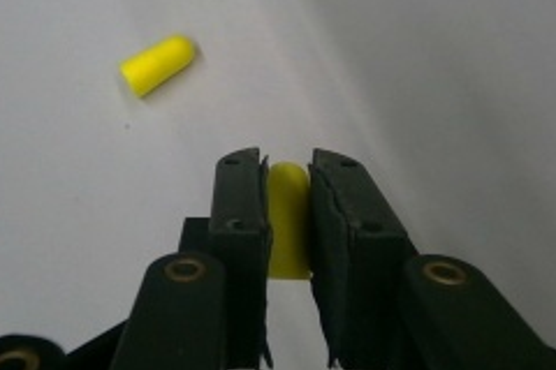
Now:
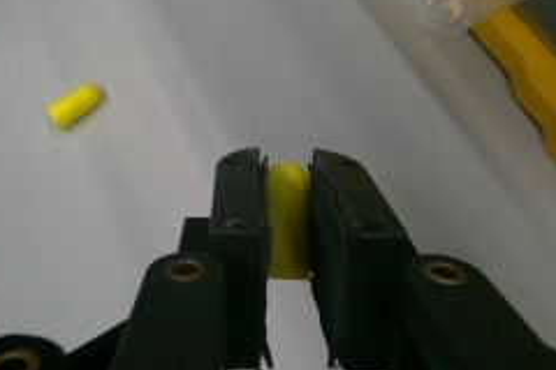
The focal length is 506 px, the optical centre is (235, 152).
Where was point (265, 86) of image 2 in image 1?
[431, 50]
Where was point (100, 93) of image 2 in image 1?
[193, 50]
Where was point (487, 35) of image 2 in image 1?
out of view
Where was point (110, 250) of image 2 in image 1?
hidden
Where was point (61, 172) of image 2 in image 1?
[137, 157]
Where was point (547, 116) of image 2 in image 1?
out of view
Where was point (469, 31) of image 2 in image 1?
out of view
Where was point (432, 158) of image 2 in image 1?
out of view
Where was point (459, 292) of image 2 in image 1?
on the gripper
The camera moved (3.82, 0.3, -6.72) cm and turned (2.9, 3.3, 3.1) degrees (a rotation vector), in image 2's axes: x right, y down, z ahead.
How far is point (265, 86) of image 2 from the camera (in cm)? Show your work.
Same point in image 1: (431, 50)
Lens distortion: small
Without the rotation = (431, 50) rotated by (-2.9, -3.3, -3.1) degrees = (392, 69)
Disparity in x = 392 - 265 = 127 px
Pixels from centre = 392 - 235 = 157 px
Depth = (focal length · move right - pixels from centre · move ahead) / disparity = (506 · 3.82 - 157 · (-6.72)) / 127 = (1932.92 - (-1055.04)) / 127 = 2987.96 / 127 = 23.5 cm
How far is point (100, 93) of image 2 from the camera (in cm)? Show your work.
Same point in image 1: (193, 50)
Lens distortion: small
Without the rotation = (193, 50) rotated by (-2.9, -3.3, -3.1) degrees = (159, 79)
Disparity in x = 159 - 100 = 59 px
Pixels from centre = 159 - 235 = -76 px
Depth = (focal length · move right - pixels from centre · move ahead) / disparity = (506 · 3.82 - (-76) · (-6.72)) / 59 = (1932.92 - 510.72) / 59 = 1422.2 / 59 = 24.1 cm
